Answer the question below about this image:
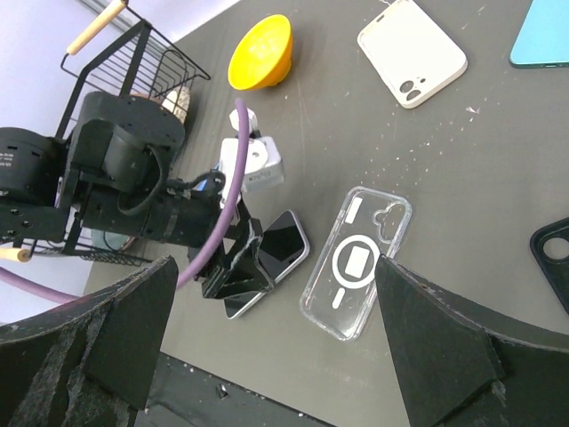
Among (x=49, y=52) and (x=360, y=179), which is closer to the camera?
(x=360, y=179)

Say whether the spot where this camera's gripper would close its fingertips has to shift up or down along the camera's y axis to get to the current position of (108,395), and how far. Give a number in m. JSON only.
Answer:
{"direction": "down", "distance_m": 0.027}

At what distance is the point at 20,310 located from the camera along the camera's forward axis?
0.738m

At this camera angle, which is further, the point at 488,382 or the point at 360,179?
the point at 360,179

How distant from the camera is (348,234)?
0.380 metres

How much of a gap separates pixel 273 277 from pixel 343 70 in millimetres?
288

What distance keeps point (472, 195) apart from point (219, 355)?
0.348 m

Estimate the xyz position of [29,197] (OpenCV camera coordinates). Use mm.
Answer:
(-182, -14, 246)

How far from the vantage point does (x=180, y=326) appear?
20.40 inches

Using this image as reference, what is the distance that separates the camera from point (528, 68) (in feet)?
1.023

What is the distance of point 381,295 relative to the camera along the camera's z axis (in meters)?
0.141

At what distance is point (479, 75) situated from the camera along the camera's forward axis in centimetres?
34.0

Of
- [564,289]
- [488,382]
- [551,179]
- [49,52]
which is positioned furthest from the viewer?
[49,52]

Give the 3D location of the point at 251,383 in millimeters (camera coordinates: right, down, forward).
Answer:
(-38, 193, 400)

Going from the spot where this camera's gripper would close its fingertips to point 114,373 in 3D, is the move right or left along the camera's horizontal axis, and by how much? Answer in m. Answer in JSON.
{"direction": "left", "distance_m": 0.042}

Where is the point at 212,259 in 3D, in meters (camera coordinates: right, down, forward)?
(-0.072, 0.043, 0.347)

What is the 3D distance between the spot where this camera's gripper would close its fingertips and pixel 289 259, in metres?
0.264

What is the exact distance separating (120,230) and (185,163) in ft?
1.262

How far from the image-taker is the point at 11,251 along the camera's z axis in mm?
494

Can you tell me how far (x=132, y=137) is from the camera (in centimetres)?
24.3

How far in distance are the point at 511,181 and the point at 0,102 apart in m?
0.917

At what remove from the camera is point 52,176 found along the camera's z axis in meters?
0.269

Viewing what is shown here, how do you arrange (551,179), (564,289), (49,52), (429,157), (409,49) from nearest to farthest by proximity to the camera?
(564,289)
(551,179)
(429,157)
(409,49)
(49,52)

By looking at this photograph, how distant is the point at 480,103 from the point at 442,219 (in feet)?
0.391

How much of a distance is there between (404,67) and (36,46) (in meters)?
0.810

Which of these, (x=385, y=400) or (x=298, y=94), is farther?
(x=298, y=94)

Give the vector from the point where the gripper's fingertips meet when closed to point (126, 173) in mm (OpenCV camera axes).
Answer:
(-115, -52, 113)
